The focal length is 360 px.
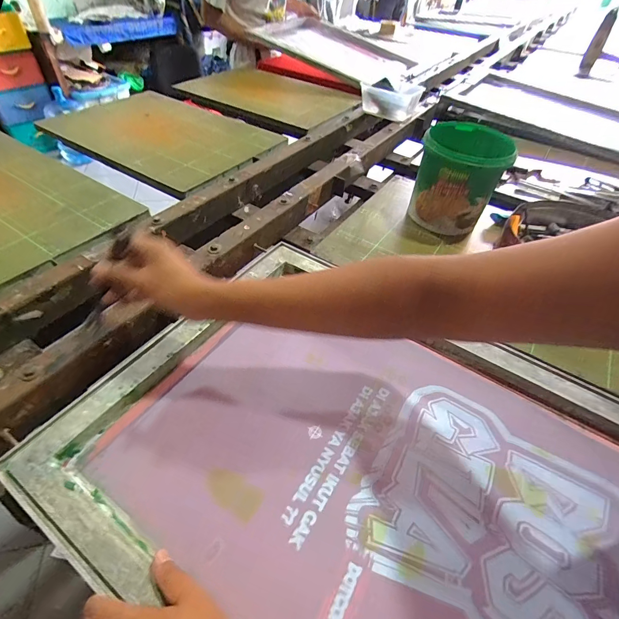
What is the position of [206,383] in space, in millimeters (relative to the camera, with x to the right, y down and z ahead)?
(-134, 96, 460)

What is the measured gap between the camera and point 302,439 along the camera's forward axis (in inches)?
16.43

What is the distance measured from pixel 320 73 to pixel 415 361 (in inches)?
53.99

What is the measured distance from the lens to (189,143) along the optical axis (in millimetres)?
947

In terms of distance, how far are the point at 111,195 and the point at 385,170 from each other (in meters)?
0.710

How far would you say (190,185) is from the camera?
0.810 metres

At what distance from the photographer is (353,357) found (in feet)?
1.643

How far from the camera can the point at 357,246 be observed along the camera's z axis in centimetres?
66.3

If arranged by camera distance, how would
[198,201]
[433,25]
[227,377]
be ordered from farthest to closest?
[433,25], [198,201], [227,377]

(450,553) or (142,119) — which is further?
(142,119)

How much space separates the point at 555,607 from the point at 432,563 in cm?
11.1

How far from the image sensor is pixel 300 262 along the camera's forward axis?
0.596m

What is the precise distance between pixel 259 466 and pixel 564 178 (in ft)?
3.434

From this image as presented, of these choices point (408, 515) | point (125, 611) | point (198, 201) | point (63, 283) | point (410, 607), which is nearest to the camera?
point (125, 611)

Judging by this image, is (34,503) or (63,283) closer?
(34,503)

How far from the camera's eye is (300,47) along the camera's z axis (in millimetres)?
1580

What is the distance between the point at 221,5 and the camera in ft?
4.820

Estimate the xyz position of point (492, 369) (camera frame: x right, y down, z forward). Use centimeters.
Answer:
(25.0, 8.2, 48.6)

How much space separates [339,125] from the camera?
1.011 meters

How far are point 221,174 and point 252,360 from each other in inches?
21.87

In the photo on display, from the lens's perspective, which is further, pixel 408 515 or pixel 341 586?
pixel 408 515

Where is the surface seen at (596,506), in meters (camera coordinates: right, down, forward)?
(0.309, 0.212, 0.382)

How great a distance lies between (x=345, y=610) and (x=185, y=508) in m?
0.177
